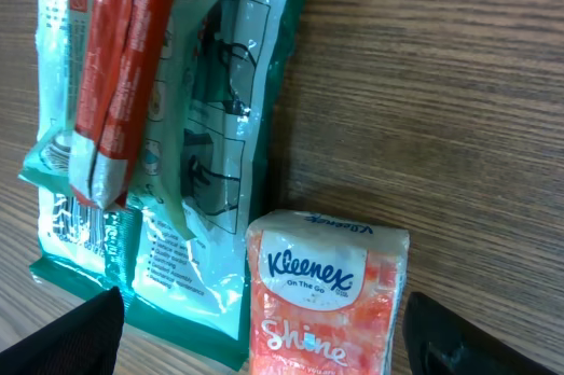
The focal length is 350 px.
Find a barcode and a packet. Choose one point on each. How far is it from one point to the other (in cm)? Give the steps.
Barcode: pixel (78, 219), depth ≈ 18.6 cm
Packet: pixel (327, 261), depth ≈ 11.4 cm
Offset in the image plane ≈ 12.0 cm
Depth offset = 18.6 − 11.4 = 7.2 cm
Straight-line distance = √(offset in the image plane² + depth offset²) = √(12.0² + 7.2²) = 14.0 cm
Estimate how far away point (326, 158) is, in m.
0.14
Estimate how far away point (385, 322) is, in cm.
11.1
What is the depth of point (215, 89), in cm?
13.1
